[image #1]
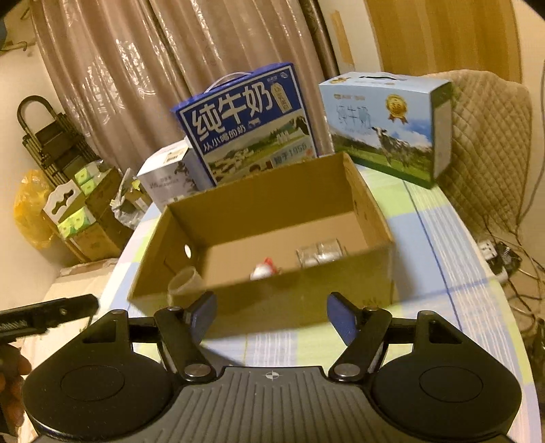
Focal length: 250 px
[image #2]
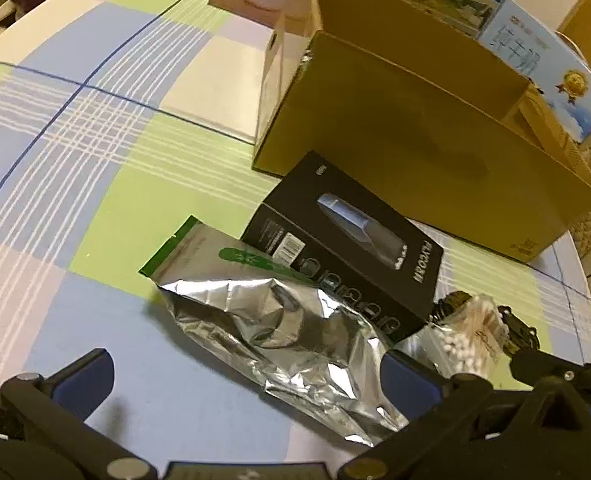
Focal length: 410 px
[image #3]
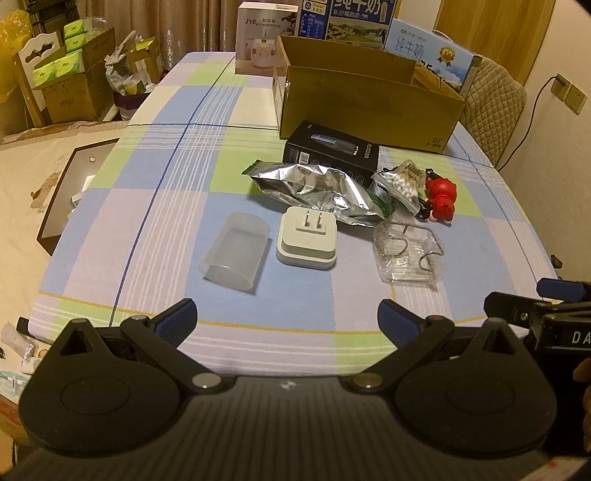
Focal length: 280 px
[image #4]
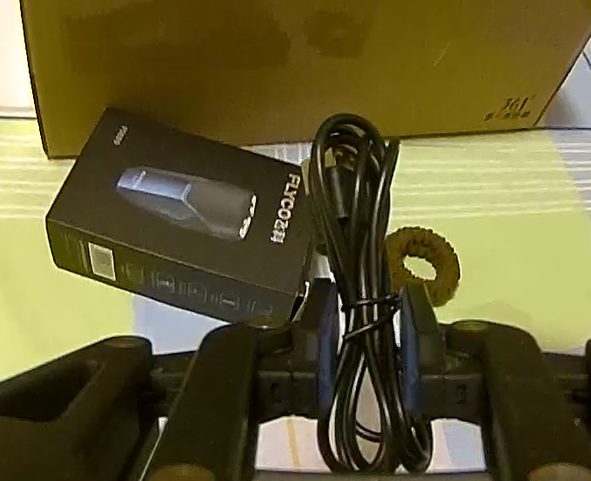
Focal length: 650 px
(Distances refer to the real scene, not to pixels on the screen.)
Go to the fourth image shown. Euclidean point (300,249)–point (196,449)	238 mm.
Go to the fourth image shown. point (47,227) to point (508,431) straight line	270 mm.
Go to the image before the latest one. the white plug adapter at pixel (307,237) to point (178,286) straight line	141 mm.
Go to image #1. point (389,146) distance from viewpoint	459 mm.
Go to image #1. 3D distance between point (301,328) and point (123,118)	1753 mm.
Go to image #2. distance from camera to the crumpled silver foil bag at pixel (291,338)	208 mm.
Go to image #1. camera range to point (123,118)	1385 mm.
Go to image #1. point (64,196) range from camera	1198 mm.
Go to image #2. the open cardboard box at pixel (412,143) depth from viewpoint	292 mm.
